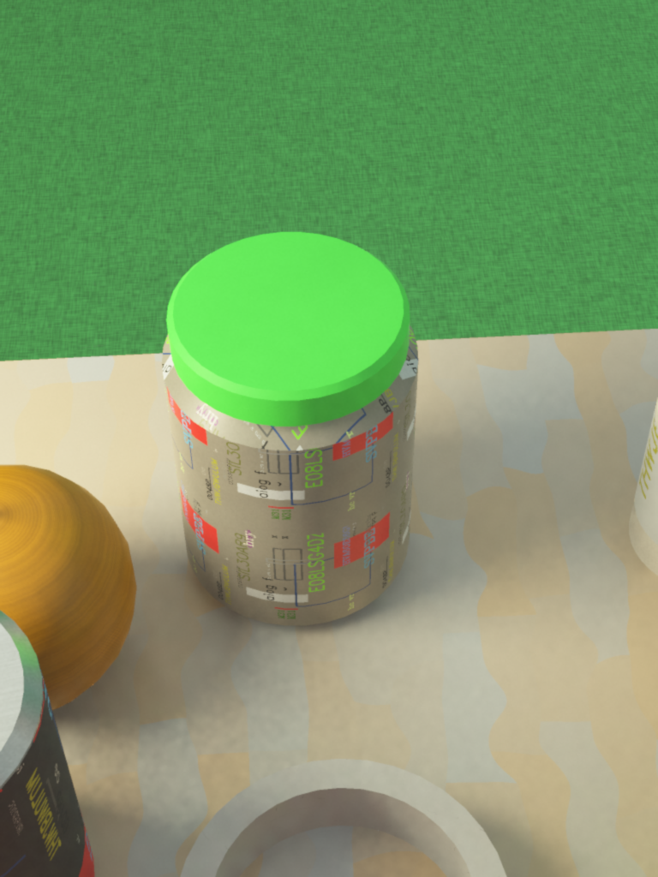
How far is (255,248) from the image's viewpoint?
463 millimetres

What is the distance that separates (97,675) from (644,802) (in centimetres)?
17.6

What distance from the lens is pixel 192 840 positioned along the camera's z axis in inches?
17.94

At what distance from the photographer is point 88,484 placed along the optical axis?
0.55 meters

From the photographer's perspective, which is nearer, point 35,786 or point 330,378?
point 35,786

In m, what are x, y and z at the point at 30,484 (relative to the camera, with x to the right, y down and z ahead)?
(-0.092, 0.014, 0.458)

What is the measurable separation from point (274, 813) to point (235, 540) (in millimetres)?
87

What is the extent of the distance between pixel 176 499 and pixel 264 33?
6.250 ft

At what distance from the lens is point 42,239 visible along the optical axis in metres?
2.01

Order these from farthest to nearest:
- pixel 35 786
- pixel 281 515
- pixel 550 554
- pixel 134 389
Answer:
pixel 134 389 → pixel 550 554 → pixel 281 515 → pixel 35 786

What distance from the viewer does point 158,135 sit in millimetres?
2159

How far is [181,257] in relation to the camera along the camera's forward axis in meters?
1.98

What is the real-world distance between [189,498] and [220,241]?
1.55 m

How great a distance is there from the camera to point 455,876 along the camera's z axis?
17.31 inches

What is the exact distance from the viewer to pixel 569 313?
6.238 feet

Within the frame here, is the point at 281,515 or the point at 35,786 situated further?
the point at 281,515

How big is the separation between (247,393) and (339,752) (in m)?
0.13

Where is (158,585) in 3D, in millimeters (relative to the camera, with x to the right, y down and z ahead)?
(-60, 52, 520)

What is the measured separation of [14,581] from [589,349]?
10.51 inches

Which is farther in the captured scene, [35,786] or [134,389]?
[134,389]

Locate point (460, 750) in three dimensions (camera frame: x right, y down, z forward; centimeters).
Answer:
(4.2, 10.1, 47.6)

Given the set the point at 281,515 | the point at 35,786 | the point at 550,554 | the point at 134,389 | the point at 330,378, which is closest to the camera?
the point at 35,786

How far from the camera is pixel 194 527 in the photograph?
0.49 meters
